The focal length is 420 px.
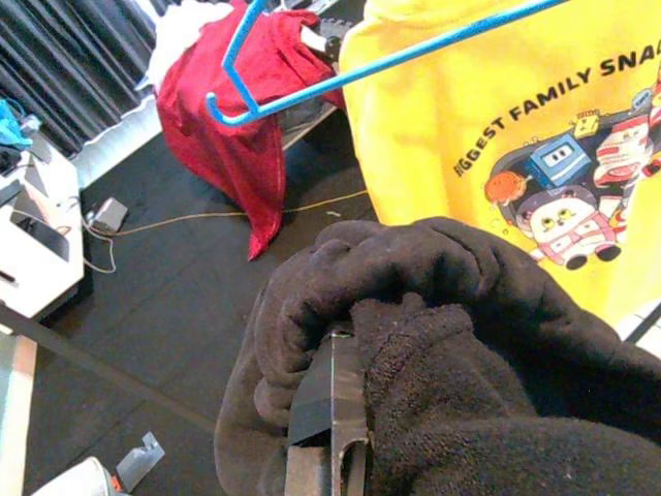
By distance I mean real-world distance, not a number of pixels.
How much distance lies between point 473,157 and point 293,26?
978mm

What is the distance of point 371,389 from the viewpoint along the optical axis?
2.65 inches

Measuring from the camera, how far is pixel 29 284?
1.34 meters

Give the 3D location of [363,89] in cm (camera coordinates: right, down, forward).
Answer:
(2.3, -11.4, 30.4)

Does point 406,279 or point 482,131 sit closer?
point 406,279

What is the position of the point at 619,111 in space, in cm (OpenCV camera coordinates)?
(21.3, -9.9, 30.5)

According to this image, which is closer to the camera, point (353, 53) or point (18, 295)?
point (353, 53)

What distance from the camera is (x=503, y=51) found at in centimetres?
28.2

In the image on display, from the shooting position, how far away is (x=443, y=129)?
323 mm

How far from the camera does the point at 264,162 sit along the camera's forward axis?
1.11m

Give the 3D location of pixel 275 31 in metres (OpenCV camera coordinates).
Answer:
(-0.155, -0.588, 1.138)

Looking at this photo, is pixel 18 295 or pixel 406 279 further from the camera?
pixel 18 295

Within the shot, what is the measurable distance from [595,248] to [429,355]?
38.7 cm

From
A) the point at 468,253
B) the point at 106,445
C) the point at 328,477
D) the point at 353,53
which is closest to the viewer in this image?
the point at 328,477

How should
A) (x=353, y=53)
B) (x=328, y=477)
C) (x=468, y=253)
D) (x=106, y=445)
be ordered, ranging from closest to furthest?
(x=328, y=477) → (x=468, y=253) → (x=353, y=53) → (x=106, y=445)

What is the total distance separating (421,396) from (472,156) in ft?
1.00

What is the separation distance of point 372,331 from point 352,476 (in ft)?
0.08

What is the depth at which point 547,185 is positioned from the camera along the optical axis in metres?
0.35

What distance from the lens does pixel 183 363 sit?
1107mm

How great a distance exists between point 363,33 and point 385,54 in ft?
0.07

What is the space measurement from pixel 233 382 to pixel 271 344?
30 millimetres

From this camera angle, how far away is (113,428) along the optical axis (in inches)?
43.38

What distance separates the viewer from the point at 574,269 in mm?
395
